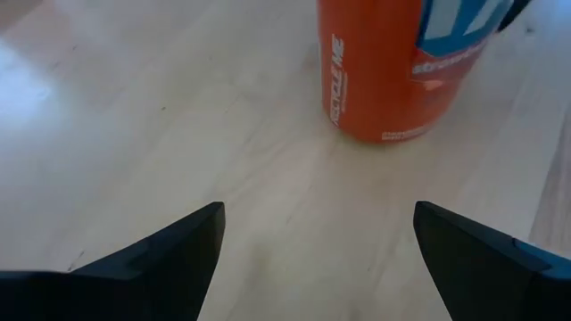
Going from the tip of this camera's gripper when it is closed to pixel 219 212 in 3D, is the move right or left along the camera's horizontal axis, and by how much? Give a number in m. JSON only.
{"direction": "left", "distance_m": 0.034}

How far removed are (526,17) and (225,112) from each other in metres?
0.19

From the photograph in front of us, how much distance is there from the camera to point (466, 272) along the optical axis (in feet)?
0.25

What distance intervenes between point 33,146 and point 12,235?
0.180 feet

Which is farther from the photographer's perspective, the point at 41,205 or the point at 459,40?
the point at 41,205

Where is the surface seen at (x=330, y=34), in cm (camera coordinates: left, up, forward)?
(-1.5, 4.7, 10.4)

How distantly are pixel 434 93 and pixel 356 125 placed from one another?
0.114 feet

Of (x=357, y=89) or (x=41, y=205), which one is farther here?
(x=41, y=205)

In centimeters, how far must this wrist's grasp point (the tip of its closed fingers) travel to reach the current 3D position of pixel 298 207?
3.1

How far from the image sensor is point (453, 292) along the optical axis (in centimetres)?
8.3

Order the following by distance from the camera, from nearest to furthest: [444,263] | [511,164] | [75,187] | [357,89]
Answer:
[444,263]
[357,89]
[511,164]
[75,187]

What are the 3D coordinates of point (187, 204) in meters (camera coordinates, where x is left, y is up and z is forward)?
(0.051, -0.021, 0.147)

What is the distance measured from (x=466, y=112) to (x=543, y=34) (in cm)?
7.6

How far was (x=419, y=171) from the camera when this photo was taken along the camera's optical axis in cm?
14.1

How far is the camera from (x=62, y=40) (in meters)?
0.21

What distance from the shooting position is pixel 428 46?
91 millimetres

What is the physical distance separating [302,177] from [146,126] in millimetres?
99

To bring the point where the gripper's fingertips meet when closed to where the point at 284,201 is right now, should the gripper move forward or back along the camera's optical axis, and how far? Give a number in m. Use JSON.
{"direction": "forward", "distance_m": 0.033}

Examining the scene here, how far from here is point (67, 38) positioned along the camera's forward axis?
0.704 ft

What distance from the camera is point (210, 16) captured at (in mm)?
208

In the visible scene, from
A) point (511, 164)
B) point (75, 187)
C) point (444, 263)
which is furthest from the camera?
point (75, 187)

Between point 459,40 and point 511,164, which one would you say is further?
point 511,164

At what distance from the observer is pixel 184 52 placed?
195mm

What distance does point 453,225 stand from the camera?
8.3 cm

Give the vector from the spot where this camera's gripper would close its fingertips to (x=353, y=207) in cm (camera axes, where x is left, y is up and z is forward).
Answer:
(-2.1, -0.2, 2.7)

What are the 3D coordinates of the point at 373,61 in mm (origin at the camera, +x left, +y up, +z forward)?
(-30, 35, 100)

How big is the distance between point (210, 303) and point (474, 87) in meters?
0.17
